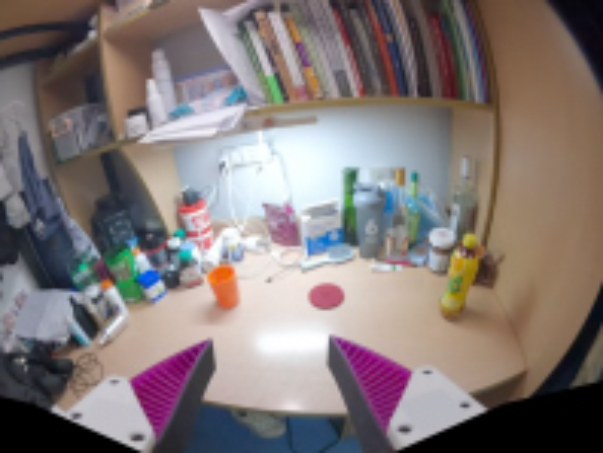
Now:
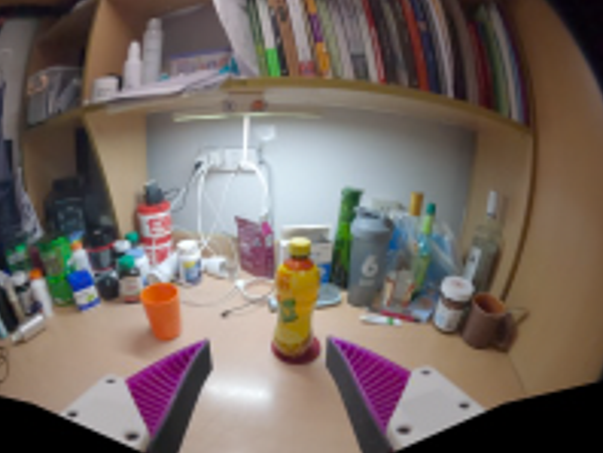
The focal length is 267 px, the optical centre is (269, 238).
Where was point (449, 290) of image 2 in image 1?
[436, 240]
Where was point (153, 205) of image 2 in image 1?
[192, 204]
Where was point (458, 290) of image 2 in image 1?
[443, 239]
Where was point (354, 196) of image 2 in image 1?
[353, 174]
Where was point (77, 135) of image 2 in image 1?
[103, 157]
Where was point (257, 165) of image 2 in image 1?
[270, 156]
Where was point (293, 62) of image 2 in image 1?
[291, 88]
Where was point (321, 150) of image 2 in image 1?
[321, 135]
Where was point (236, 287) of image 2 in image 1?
[272, 257]
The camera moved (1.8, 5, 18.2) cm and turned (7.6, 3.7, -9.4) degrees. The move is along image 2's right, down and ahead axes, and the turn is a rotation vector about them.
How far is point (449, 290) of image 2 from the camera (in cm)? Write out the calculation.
Same point in image 1: (436, 240)
Lens distortion: too large to triangulate
Depth by eye ≈ 45.9 cm
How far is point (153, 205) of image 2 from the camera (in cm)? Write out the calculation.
Same point in image 1: (192, 204)
Lens distortion: too large to triangulate
Depth by eye ≈ 69.7 cm
